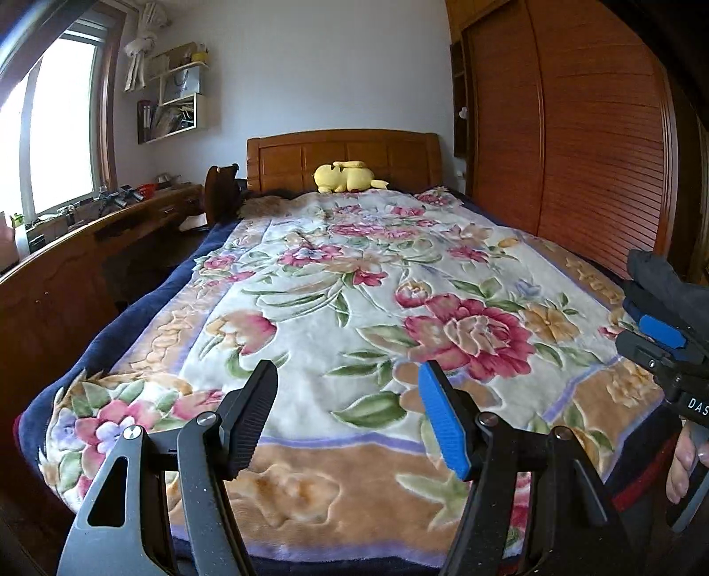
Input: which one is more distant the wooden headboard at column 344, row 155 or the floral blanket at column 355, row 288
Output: the wooden headboard
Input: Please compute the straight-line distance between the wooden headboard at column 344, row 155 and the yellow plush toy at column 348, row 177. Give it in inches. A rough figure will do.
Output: 13 inches
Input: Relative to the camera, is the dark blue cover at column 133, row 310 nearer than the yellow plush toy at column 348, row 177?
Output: yep
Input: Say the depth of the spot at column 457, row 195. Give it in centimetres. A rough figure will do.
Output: 163 centimetres
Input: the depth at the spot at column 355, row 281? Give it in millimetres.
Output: 693 millimetres
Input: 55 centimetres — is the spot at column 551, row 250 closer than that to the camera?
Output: nope
